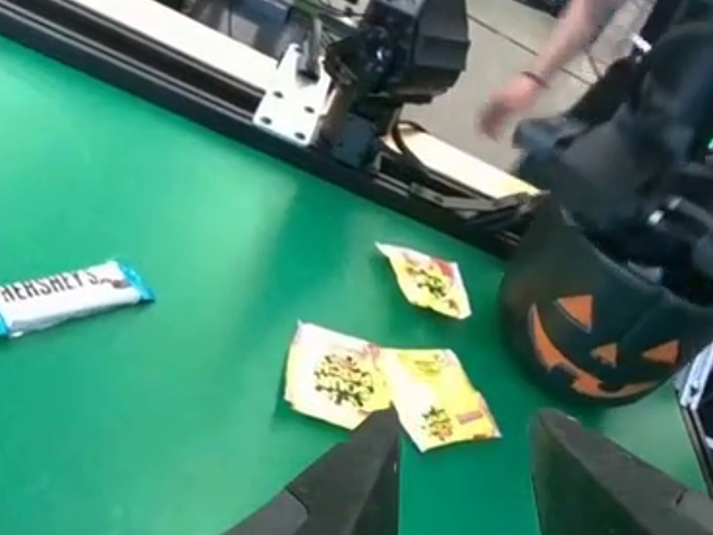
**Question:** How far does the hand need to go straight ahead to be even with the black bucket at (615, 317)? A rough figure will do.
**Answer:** Approx. 0.30 metres.

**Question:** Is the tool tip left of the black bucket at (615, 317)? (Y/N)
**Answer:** Y.

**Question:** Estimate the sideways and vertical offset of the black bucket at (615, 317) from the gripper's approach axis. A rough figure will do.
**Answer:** 0.12 metres right, 0.08 metres down.

